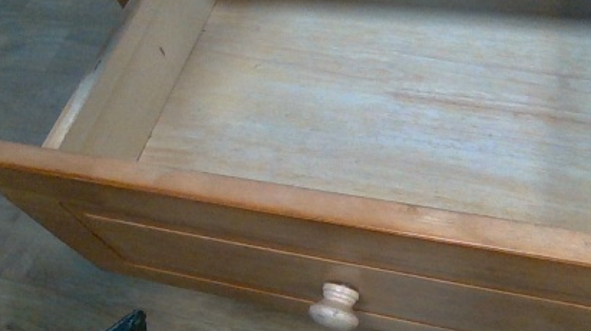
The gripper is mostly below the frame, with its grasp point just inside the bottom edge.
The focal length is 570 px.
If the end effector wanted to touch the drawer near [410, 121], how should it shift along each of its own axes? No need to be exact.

5 centimeters to the right, then 7 centimeters down, then 27 centimeters forward

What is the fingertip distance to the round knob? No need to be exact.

18 centimeters

